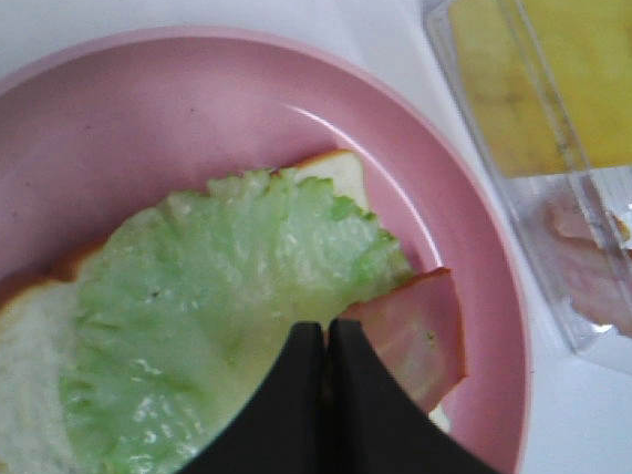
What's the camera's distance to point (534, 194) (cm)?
23 cm
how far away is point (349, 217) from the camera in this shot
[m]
0.18 m
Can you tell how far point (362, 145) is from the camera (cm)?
20 cm
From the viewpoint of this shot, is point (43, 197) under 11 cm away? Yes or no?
no
